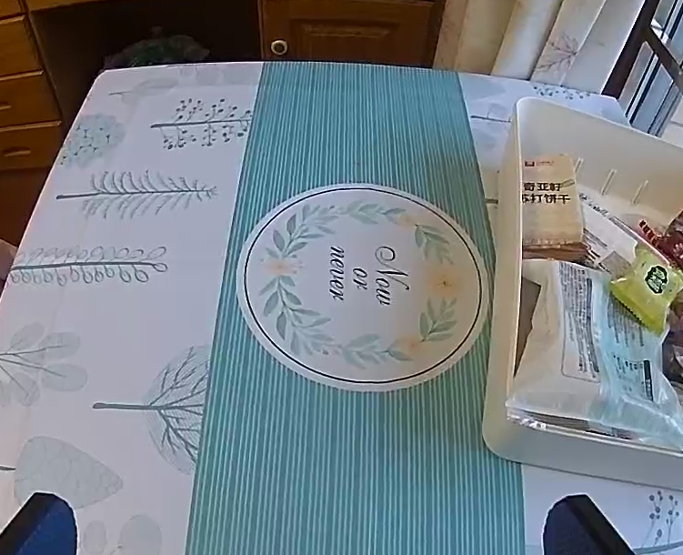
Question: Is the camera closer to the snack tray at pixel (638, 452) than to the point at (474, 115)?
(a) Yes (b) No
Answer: a

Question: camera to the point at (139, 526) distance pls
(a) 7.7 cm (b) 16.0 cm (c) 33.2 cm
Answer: c

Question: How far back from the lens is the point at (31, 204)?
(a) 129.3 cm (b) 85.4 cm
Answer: a

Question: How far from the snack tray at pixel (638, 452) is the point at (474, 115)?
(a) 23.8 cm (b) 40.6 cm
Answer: b

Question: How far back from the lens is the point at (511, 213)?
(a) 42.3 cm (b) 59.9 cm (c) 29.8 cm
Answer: a

